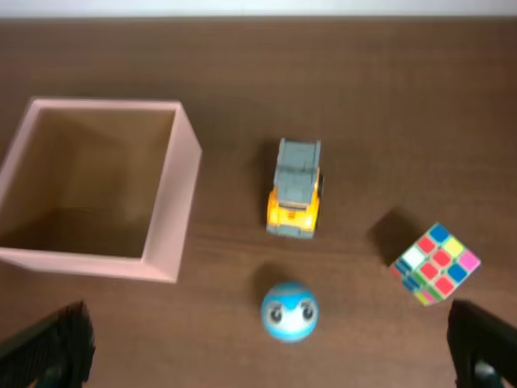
Relative to the gripper, the colour cube at [437, 263] is on the right.
The forward offset of the yellow toy truck at [298, 181] from the gripper's fingertips along the tool axis is 11.0 inches.
From the hand's current position, the yellow toy truck at [298, 181] is to the right.
The distance from the fingertips to the blue round face toy at [289, 306] is 10.2 inches.
Along the gripper's pointing direction, the colour cube at [437, 263] lies ahead of the fingertips by 8.6 inches.
